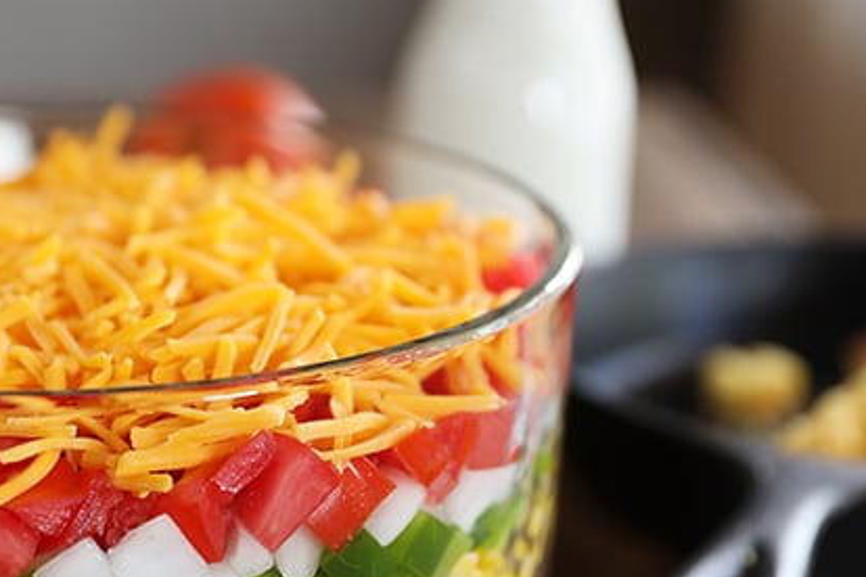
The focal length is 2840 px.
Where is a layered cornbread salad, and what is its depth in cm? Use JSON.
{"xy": [76, 502], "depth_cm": 49.3}
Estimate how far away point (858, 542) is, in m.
0.66
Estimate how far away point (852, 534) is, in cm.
65.5
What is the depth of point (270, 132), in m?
0.71
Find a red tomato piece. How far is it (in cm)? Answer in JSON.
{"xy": [285, 492], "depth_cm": 49.9}
